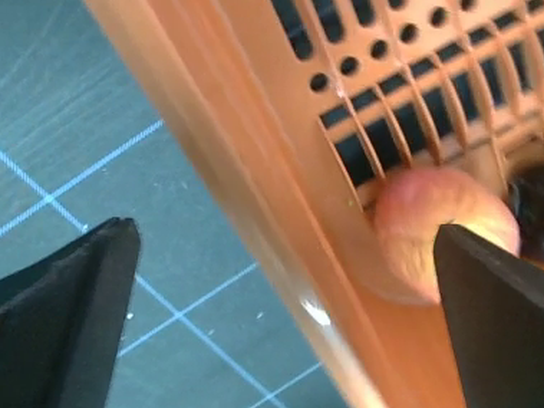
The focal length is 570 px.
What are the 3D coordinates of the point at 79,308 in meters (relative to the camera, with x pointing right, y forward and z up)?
(-0.038, 0.115, -0.021)

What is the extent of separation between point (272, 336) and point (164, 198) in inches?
4.94

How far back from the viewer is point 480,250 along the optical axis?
0.12 meters

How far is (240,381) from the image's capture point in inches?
14.87

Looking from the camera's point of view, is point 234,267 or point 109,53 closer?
point 109,53

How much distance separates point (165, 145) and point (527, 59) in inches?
7.38

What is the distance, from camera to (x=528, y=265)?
4.37 inches

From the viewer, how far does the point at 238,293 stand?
337 millimetres

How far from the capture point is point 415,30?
25.8cm

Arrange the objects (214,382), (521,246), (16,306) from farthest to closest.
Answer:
(214,382), (521,246), (16,306)

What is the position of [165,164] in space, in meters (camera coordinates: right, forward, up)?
(-0.052, 0.281, 0.020)

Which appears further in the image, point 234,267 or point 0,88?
point 234,267

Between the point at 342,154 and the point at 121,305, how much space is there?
0.16m

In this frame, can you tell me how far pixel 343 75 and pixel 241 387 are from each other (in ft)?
0.74

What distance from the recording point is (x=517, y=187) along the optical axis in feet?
1.00

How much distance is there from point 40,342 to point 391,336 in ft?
0.68

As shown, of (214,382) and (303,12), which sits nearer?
(303,12)

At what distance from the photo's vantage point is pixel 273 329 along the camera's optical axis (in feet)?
1.18

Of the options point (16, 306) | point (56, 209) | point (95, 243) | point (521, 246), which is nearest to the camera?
point (16, 306)

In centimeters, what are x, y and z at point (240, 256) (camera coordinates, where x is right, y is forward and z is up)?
(-1.8, 32.3, -2.9)

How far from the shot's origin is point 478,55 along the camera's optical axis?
0.884 feet

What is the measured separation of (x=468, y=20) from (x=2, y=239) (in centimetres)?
24.9

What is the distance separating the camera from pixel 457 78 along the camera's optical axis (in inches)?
10.85
